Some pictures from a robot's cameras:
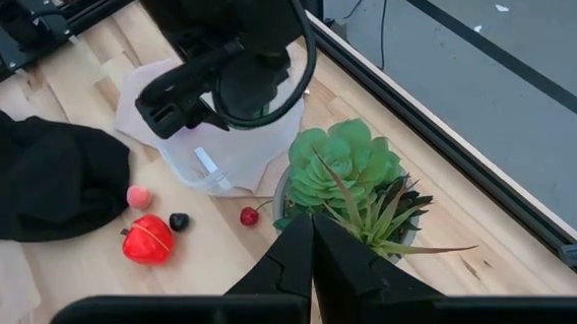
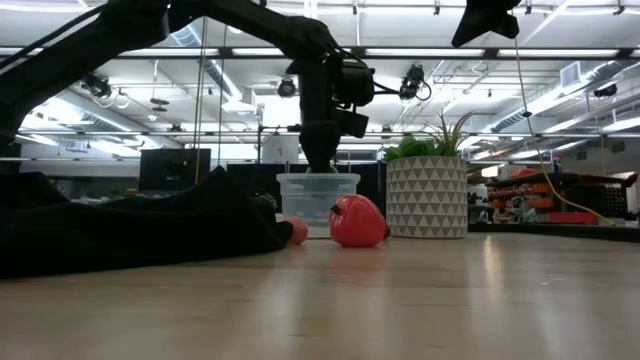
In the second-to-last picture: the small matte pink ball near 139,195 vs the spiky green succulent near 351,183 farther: small matte pink ball
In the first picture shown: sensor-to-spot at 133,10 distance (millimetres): 624
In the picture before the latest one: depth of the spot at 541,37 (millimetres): 1470
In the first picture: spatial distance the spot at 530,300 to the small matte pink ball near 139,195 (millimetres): 452
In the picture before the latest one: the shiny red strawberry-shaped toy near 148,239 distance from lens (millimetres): 380
